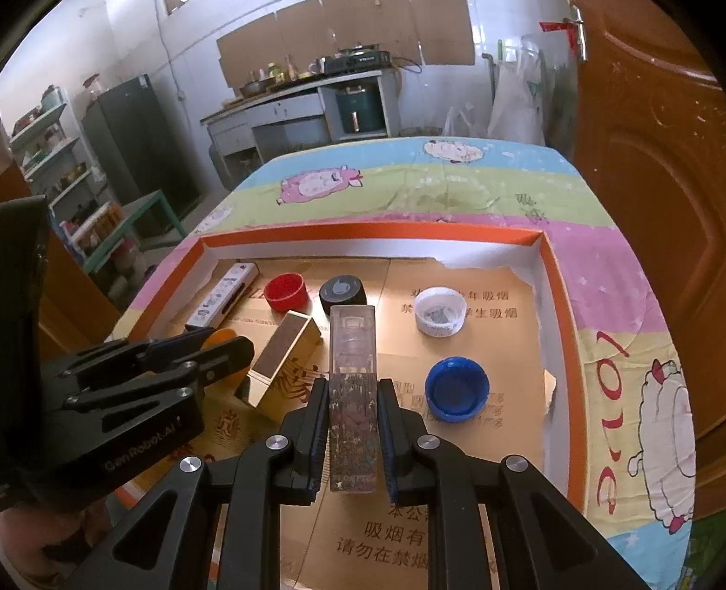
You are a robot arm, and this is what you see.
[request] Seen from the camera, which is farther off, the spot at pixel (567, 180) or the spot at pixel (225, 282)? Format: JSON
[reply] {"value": "spot at pixel (567, 180)"}
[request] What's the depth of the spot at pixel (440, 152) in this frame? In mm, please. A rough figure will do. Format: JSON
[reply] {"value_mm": 371}
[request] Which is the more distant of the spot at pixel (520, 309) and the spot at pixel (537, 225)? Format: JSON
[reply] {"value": "spot at pixel (537, 225)"}
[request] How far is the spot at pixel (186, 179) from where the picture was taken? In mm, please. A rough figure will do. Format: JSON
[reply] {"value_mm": 2204}
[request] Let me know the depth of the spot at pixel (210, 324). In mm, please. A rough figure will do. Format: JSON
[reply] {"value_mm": 187}
